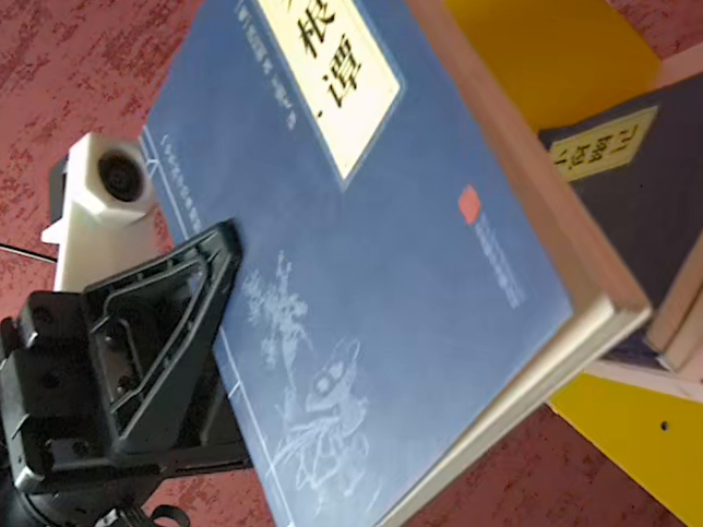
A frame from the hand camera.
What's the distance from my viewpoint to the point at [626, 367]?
27.0 cm
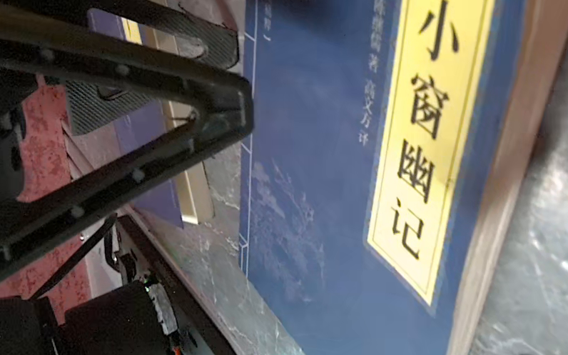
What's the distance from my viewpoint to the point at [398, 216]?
14.2 cm
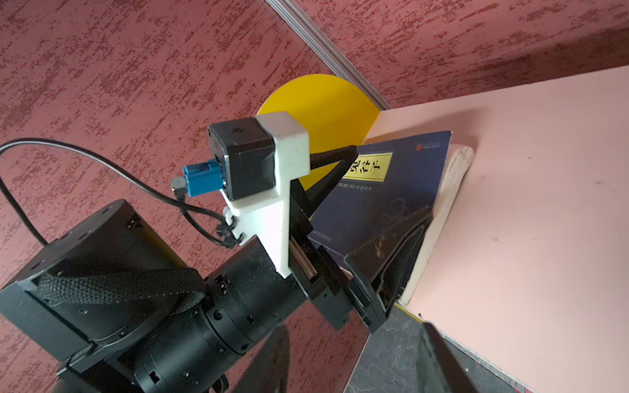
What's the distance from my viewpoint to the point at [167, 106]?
60.8 cm
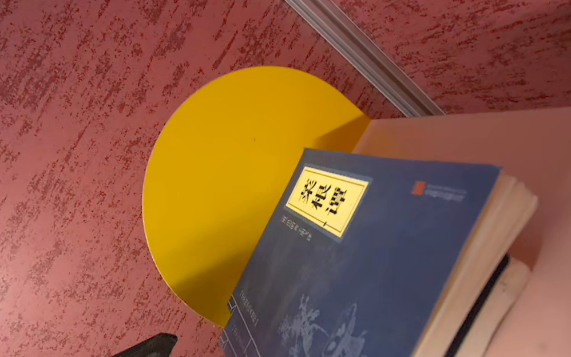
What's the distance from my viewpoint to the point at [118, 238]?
56.7 cm
